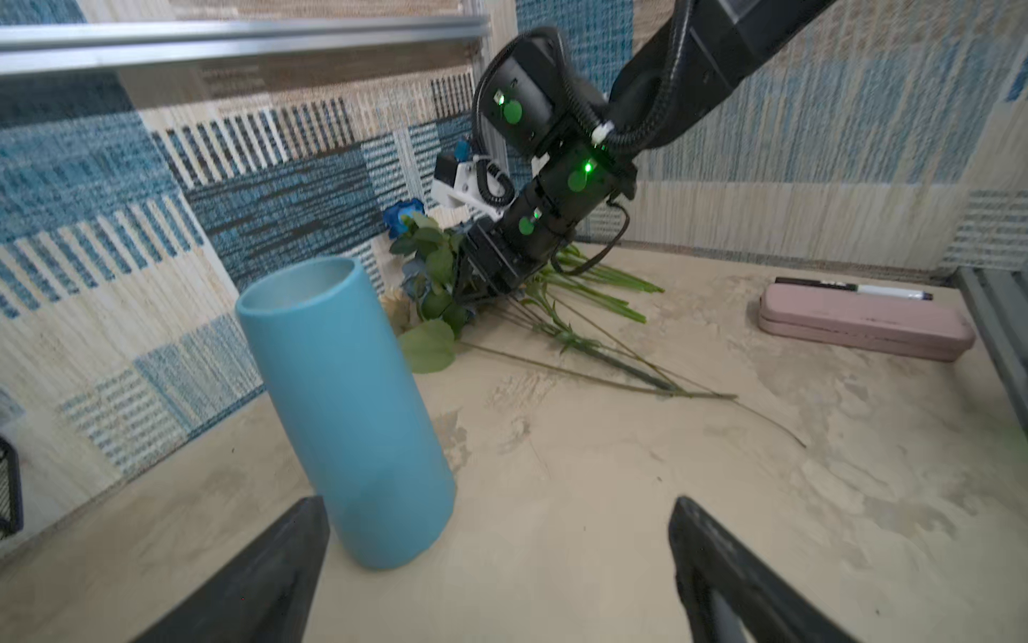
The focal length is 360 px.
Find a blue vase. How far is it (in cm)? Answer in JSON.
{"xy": [333, 369], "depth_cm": 20.7}
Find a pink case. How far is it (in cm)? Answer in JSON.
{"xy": [876, 322], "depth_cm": 37.5}
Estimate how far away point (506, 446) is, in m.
0.36
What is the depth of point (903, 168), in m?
0.46
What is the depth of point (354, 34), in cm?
49.2
